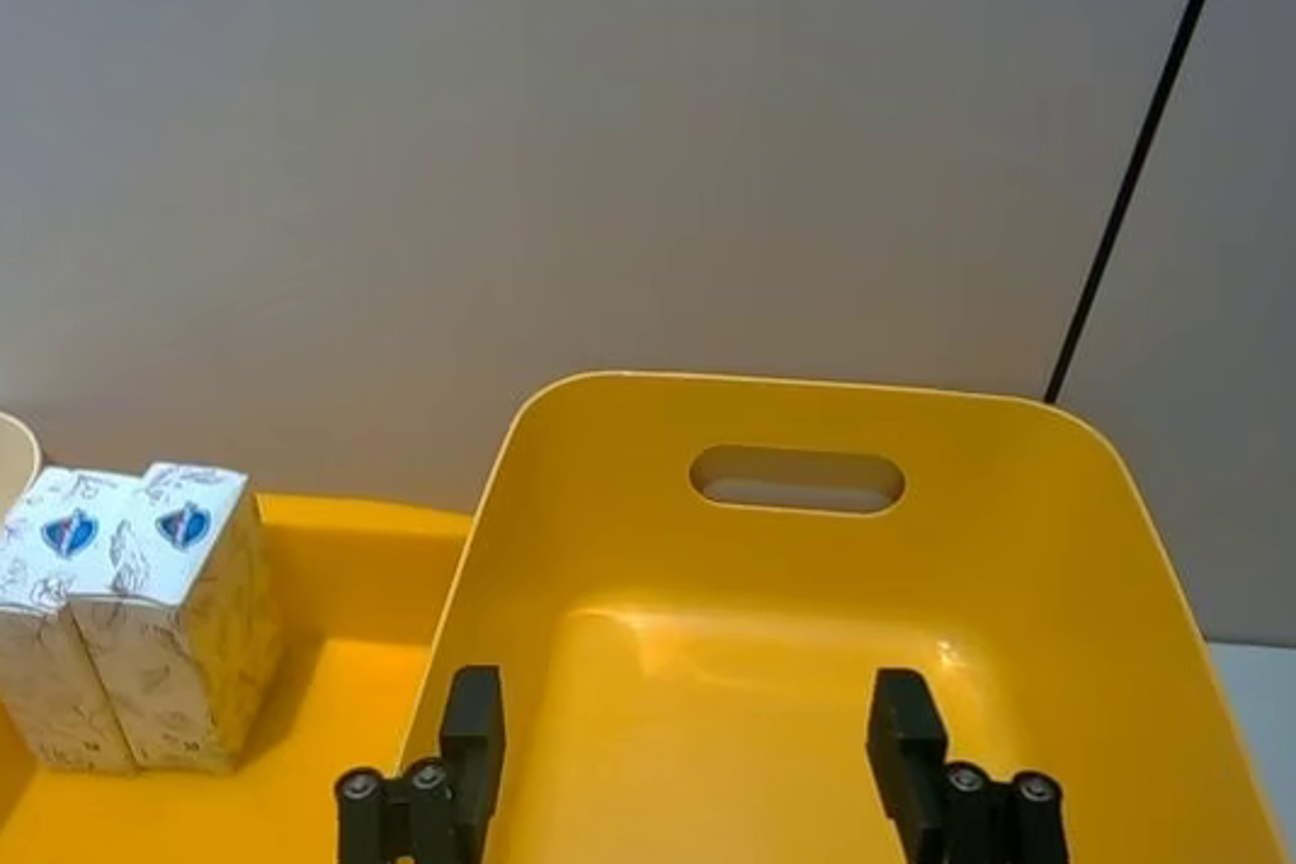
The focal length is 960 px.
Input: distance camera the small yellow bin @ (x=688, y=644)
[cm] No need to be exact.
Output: Approx. 40 cm.
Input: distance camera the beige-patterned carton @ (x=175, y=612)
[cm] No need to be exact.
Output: Approx. 28 cm.
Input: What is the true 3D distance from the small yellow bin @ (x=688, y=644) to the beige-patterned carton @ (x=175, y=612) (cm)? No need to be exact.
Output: Approx. 20 cm.
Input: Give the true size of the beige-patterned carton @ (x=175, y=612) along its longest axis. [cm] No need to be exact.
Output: Approx. 11 cm.
